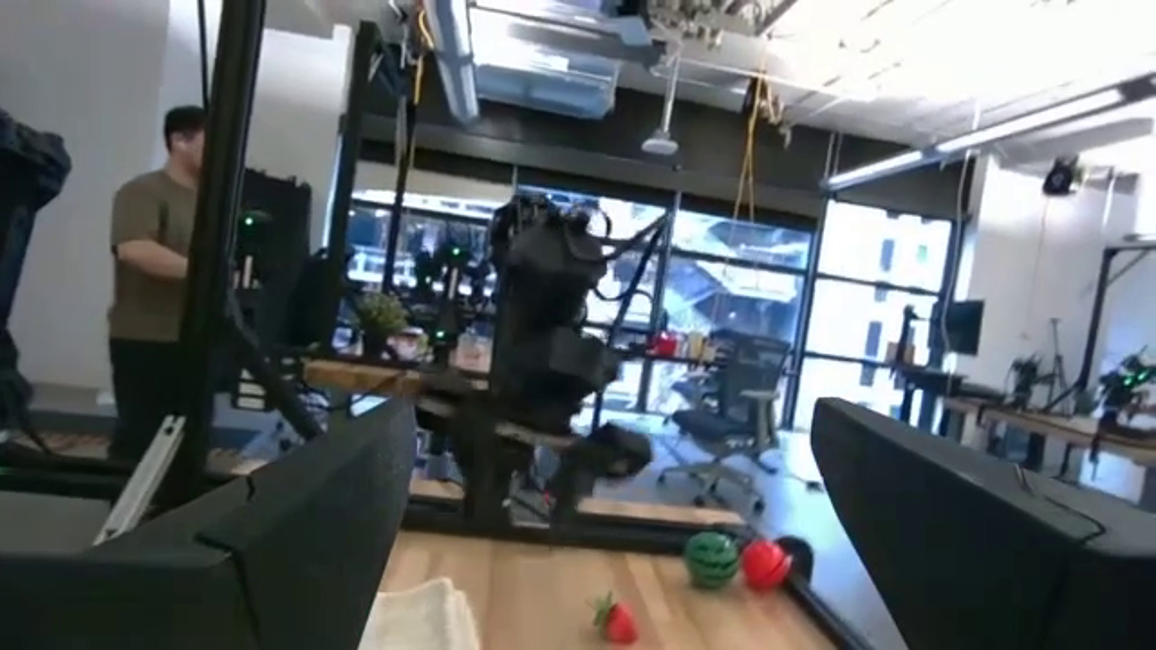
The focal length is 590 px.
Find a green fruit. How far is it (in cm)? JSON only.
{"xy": [708, 553], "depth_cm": 67.8}
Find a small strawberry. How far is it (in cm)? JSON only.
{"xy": [611, 620], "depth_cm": 54.9}
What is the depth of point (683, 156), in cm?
503.8
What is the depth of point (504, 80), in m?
4.61
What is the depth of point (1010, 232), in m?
4.68
